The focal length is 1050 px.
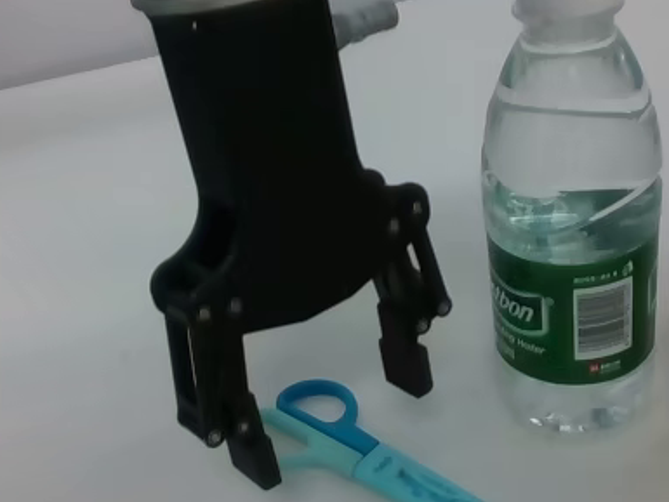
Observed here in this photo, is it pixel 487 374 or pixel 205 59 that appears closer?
pixel 205 59

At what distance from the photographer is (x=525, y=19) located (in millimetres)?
325

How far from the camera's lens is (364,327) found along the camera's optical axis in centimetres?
46.8

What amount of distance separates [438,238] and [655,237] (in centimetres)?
17.2

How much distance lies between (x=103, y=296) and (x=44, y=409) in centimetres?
8.1

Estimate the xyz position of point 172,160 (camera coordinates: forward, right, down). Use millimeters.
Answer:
(629, -96, -54)

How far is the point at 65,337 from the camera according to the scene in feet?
1.624

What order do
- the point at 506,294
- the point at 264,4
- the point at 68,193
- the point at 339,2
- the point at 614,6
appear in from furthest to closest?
the point at 339,2 → the point at 68,193 → the point at 506,294 → the point at 614,6 → the point at 264,4

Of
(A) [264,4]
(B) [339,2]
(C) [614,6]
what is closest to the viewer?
(A) [264,4]

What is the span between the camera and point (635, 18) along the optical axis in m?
0.701

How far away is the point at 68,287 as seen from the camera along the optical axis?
53.1 cm

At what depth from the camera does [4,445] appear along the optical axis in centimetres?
43.7

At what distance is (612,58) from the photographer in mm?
327

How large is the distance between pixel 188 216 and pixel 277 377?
15.5cm

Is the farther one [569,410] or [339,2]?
[339,2]

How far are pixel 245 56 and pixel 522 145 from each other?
0.104m

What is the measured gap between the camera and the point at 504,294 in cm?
37.3

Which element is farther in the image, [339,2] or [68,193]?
[339,2]

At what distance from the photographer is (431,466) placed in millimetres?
391

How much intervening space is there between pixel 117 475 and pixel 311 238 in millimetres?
157

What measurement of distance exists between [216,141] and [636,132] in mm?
136

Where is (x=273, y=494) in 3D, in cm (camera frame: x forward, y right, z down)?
(39.1, -2.3, 9.1)

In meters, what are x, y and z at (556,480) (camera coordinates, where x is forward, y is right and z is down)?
(0.377, 0.080, 0.083)
